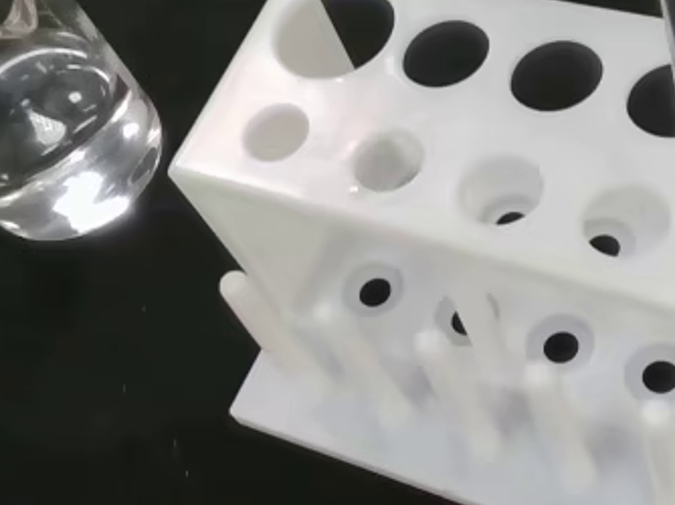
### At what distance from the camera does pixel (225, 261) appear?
Somewhere near 15 inches.

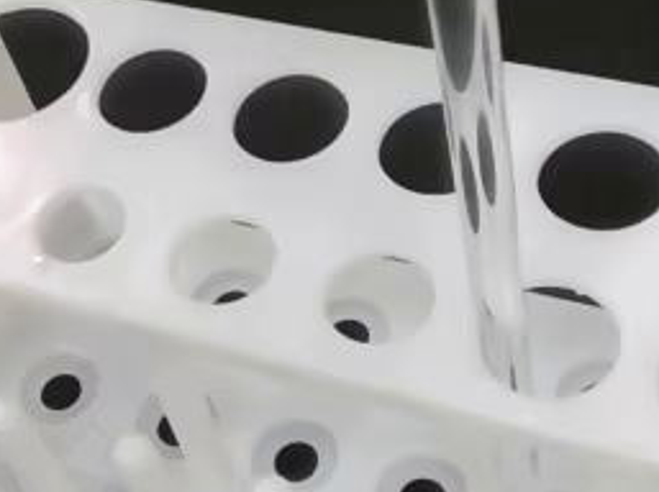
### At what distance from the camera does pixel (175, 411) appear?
Somewhere near 12 inches.

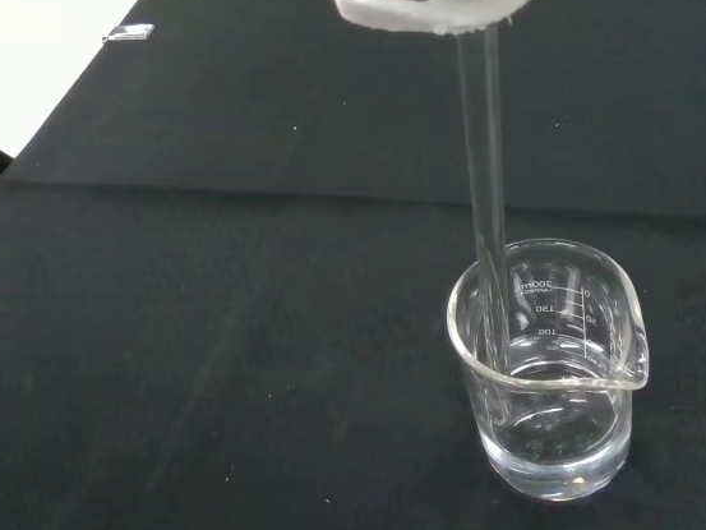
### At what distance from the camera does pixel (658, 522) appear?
Somewhere near 13 inches.

